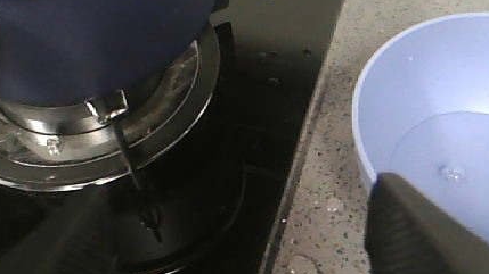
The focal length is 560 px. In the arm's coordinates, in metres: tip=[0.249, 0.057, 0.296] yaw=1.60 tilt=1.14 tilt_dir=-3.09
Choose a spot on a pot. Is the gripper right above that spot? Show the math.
Pot: at (11, 7)
Where the gripper would land: below the picture
Offset right in the picture ≈ -0.088 m
Offset up in the picture ≈ 0.110 m
Picture right, in the arm's axes = (cos(yaw), sin(yaw)) = (cos(1.60), sin(1.60)) = (-0.029, 1.000)
Picture up, in the arm's axes = (-sin(yaw), cos(yaw)) = (-1.000, -0.029)
Move = offset right · picture right + offset up · picture up = -0.088 · (-0.029, 1.000) + 0.110 · (-1.000, -0.029) = (-0.107, -0.091) m
Target = tip + move = (0.249, 0.057) + (-0.107, -0.091) = (0.142, -0.034) m
Length of the move = √((-0.107)² + (-0.091)²) = 0.140 m
Lined up (within 0.02 m)? 0.140 ≥ 0.02, so no
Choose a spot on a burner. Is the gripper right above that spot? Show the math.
Burner: at (26, 147)
Where the gripper would land: below the picture
Offset right in the picture ≈ -0.133 m
Offset up in the picture ≈ 0.137 m
Picture right, in the arm's axes = (cos(yaw), sin(yaw)) = (cos(1.60), sin(1.60)) = (-0.029, 1.000)
Picture up, in the arm's axes = (-sin(yaw), cos(yaw)) = (-1.000, -0.029)
Move = offset right · picture right + offset up · picture up = -0.133 · (-0.029, 1.000) + 0.137 · (-1.000, -0.029) = (-0.133, -0.137) m
Target = tip + move = (0.249, 0.057) + (-0.133, -0.137) = (0.116, -0.080) m
Length of the move = √((-0.133)² + (-0.137)²) = 0.191 m
Lined up (within 0.02 m)? 0.191 ≥ 0.02, so no
